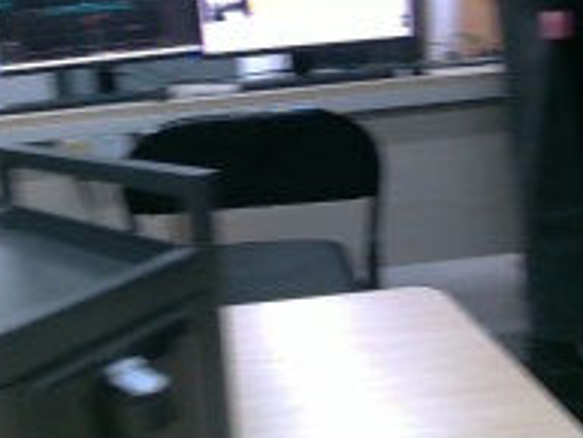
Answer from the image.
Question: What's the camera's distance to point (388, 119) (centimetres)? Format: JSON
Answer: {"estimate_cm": 171.4}

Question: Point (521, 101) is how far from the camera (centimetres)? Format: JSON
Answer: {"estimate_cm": 138.9}

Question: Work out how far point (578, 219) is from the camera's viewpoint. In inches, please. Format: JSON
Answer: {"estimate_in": 54.7}

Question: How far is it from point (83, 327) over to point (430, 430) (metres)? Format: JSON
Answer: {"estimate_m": 0.250}

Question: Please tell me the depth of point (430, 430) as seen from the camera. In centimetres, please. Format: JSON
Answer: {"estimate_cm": 42.9}

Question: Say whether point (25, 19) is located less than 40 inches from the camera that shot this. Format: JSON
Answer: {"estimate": false}

